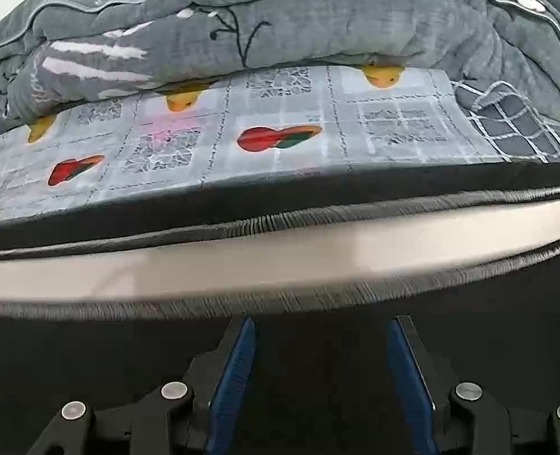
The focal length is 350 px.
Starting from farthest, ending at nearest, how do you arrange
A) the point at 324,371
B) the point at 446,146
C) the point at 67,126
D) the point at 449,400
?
the point at 67,126
the point at 446,146
the point at 324,371
the point at 449,400

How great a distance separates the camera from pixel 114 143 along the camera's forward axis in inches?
14.82

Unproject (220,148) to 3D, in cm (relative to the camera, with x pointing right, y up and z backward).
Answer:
(-5.9, 7.6, -33.3)

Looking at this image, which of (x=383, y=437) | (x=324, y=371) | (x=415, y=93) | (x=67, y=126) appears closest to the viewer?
(x=383, y=437)

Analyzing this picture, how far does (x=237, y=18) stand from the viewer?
1.129 ft

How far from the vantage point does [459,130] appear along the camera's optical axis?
31.0 cm

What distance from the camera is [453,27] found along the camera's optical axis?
0.317 m

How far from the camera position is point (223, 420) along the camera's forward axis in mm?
77

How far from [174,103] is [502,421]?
0.434 meters

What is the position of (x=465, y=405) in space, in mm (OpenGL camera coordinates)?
(42, -42, -66)

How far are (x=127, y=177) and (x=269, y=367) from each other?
0.807 ft

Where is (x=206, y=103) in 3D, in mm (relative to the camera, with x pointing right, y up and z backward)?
(-89, 146, -393)

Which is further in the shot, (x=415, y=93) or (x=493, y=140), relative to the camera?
(x=415, y=93)

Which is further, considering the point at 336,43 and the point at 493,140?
the point at 336,43

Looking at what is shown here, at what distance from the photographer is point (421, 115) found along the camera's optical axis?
0.335 metres

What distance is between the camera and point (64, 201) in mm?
312

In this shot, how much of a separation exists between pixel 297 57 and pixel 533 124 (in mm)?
279

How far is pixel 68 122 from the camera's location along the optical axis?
1.362 ft

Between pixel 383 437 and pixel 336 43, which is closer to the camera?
pixel 383 437

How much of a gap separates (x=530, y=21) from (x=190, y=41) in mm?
409

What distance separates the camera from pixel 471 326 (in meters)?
0.151

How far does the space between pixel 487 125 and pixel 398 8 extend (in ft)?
0.534

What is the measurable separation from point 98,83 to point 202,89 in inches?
5.57
